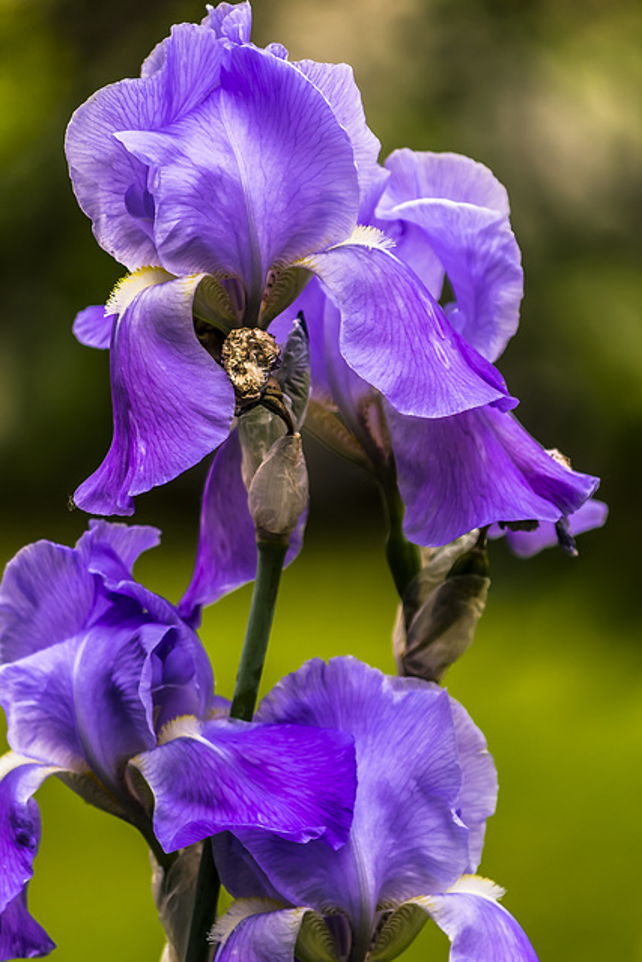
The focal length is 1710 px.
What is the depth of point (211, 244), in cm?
48.3
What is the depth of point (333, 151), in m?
0.485
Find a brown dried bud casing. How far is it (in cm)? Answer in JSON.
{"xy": [441, 611], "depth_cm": 53.2}
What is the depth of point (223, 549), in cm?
57.0
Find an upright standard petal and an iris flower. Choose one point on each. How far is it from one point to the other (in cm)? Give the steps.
Upright standard petal: at (387, 791), depth ≈ 49.7 cm
Iris flower: at (480, 313), depth ≈ 55.4 cm
Gap in the image plane ≈ 14.8 cm
Depth gap = 55.4 - 49.7 = 5.7 cm
Total distance = √(gap in the image plane² + depth gap²) = √(14.8² + 5.7²) = 15.9 cm
